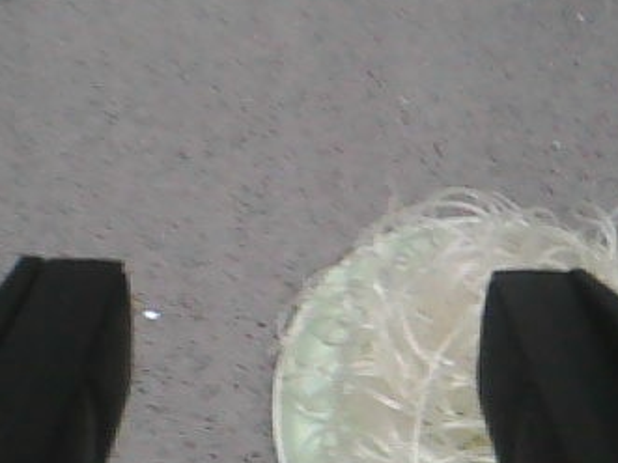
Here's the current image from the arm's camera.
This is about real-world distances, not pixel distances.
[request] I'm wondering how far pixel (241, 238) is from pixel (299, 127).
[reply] Close to 8.2 cm.
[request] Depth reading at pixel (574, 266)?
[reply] That's 40.2 cm.
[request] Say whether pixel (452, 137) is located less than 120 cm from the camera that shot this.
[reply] yes
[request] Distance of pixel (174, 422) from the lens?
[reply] Its depth is about 38.2 cm.
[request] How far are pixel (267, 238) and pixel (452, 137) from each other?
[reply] Roughly 12.0 cm in a straight line.
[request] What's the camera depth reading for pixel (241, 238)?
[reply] Roughly 44.1 cm from the viewpoint.
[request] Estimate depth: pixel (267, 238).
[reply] 44.2 cm from the camera.
